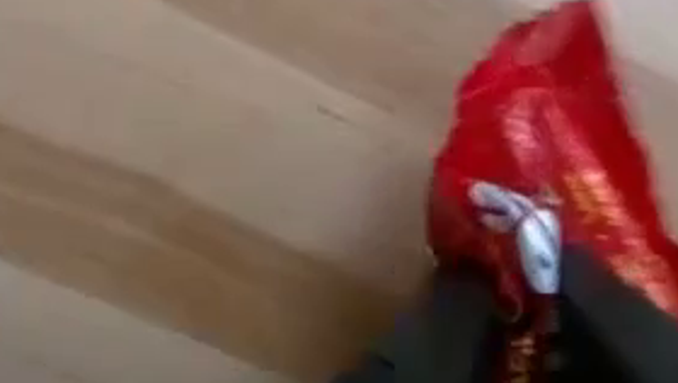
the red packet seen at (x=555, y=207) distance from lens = 9.9 cm
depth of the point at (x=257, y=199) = 11.7 cm
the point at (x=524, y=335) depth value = 9.0 cm
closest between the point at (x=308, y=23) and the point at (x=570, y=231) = the point at (x=570, y=231)
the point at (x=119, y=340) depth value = 10.9 cm
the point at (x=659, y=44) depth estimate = 13.9 cm
